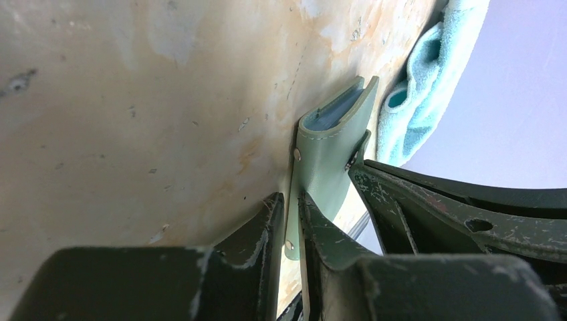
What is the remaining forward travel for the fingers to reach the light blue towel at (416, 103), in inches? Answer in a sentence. Ignoring sideways offset, the light blue towel at (416, 103) is ahead of the fingertips along the gripper's axis by 5.6 in.
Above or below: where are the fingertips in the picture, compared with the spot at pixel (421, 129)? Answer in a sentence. In the picture, the fingertips are below the spot at pixel (421, 129).
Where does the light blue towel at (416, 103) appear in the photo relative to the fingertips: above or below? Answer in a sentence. In the photo, the light blue towel at (416, 103) is above the fingertips.
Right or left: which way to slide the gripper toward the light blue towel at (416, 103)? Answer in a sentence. The light blue towel at (416, 103) lies to the gripper's right.
